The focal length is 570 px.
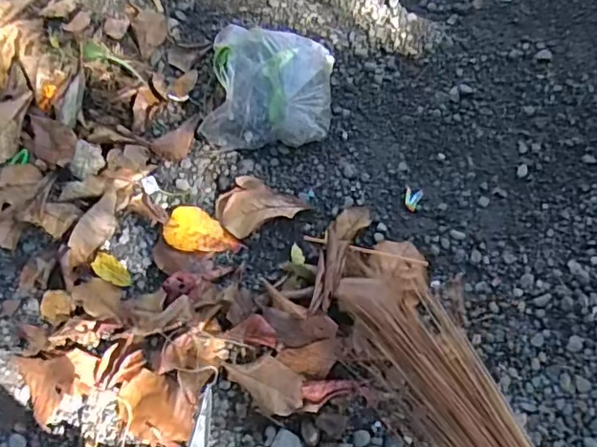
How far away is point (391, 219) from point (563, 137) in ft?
1.54

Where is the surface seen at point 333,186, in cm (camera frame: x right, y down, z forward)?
(7.9, -8.3, 128.4)

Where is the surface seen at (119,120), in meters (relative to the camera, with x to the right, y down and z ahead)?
(-0.434, -0.249, 1.375)

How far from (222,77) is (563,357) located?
926 mm

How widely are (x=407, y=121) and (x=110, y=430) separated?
93.6 centimetres

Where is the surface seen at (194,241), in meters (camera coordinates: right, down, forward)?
(-0.222, 0.038, 1.217)

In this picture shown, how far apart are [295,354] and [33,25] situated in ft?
3.55

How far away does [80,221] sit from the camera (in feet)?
4.07

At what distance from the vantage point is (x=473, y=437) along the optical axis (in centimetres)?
68.5

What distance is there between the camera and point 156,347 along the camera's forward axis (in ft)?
3.69

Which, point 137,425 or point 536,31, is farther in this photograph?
point 536,31

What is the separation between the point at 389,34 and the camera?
1.48 meters

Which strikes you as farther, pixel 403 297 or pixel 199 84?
pixel 199 84

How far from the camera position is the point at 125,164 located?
1293mm

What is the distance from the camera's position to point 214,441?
3.490 feet

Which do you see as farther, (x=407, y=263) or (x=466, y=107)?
(x=466, y=107)

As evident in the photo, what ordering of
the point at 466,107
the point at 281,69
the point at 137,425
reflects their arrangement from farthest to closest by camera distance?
the point at 466,107 → the point at 281,69 → the point at 137,425

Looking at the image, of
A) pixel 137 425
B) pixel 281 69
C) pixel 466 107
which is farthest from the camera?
pixel 466 107

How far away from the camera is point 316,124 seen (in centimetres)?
129.2

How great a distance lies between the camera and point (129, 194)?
1283 millimetres

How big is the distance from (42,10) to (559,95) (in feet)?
4.45

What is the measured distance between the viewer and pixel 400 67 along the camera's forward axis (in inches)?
56.64

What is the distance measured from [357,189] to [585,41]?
29.20 inches
